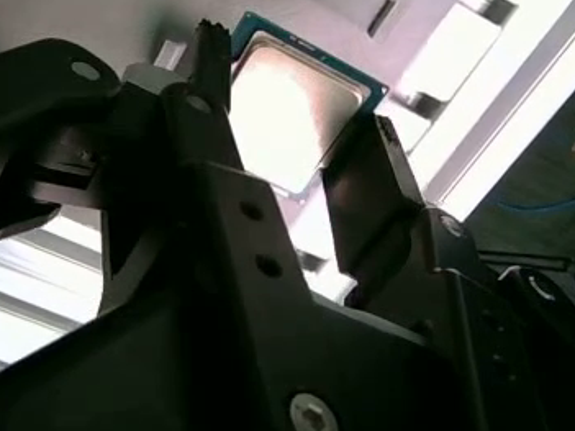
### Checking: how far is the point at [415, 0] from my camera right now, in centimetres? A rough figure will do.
20 cm

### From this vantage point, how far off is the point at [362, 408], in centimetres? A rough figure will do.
7 cm

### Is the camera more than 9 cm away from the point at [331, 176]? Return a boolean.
true

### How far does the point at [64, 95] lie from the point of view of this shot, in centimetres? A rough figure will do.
10 cm

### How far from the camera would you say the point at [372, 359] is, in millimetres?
85 mm

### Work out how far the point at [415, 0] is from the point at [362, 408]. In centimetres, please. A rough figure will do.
16 cm

